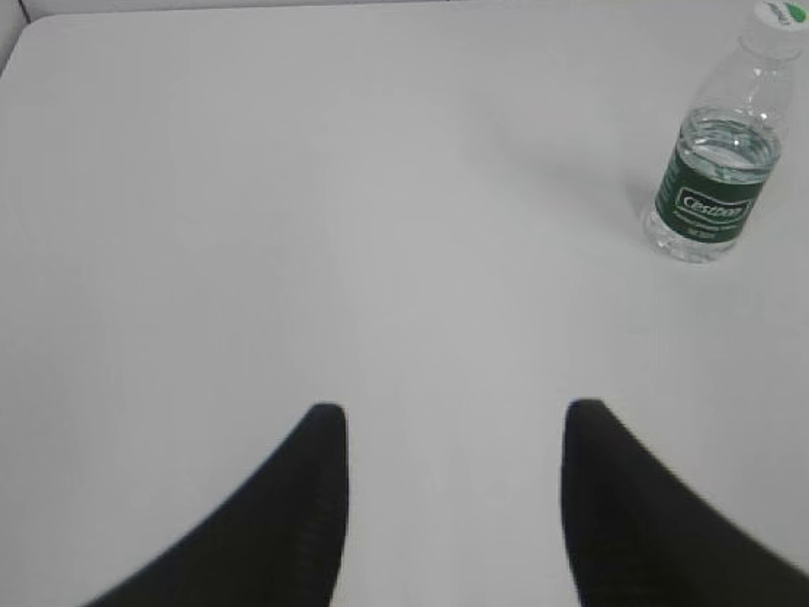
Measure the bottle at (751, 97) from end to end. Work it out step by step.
True span ≈ 16.9 cm
Edges: (672, 256), (798, 5)
Span in the image = √((798 − 672)² + (256 − 5)²) = 281 px
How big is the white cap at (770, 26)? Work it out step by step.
True span ≈ 3.2 cm
Edges: (749, 19), (805, 38)
Span in the image = √((805 − 749)² + (38 − 19)²) = 59 px
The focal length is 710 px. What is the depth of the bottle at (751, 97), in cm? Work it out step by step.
Depth = focal length × true span ÷ span in the image = 710 × 16.9 ÷ 281 = 42.7 cm
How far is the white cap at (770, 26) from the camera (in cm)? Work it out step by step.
Depth = focal length × true span ÷ span in the image = 710 × 3.2 ÷ 59 = 38.5 cm
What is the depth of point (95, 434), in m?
0.395
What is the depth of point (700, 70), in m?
0.649
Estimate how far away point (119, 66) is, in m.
0.636
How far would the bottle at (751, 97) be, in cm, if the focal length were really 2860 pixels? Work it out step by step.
Depth = focal length × true span ÷ span in the image = 2860 × 16.9 ÷ 281 = 172.0 cm
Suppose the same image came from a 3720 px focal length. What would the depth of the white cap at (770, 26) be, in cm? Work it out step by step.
Depth = focal length × true span ÷ span in the image = 3720 × 3.2 ÷ 59 = 201.8 cm
